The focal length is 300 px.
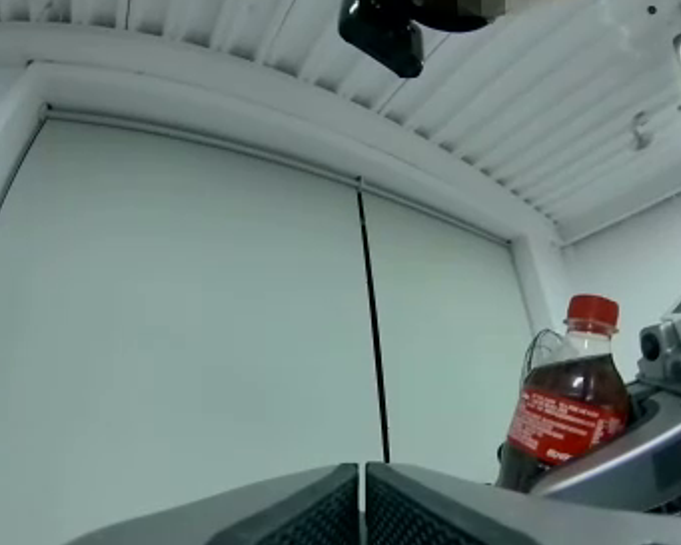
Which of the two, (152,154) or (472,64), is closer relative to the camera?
(152,154)

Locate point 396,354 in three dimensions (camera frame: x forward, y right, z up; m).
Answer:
(1.388, 0.268, -0.390)

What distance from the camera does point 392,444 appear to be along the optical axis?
1.182 metres

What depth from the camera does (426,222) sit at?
1929 mm

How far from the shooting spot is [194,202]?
4.004ft

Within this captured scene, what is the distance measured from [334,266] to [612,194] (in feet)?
8.762

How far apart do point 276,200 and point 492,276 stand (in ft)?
5.326

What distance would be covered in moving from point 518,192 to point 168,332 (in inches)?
102.76

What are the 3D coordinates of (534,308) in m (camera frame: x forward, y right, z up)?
(2.188, 1.589, -0.253)

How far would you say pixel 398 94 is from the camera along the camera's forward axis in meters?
1.571

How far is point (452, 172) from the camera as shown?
1.930 m

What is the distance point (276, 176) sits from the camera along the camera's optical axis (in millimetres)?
1482

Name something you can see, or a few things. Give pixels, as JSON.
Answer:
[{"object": "bottle", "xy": [568, 396]}]

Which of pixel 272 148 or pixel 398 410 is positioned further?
pixel 272 148

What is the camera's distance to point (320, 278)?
1.362 m

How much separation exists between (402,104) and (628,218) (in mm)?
2400

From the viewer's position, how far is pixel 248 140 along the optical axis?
1440 millimetres

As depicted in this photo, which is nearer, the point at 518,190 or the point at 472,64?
the point at 472,64
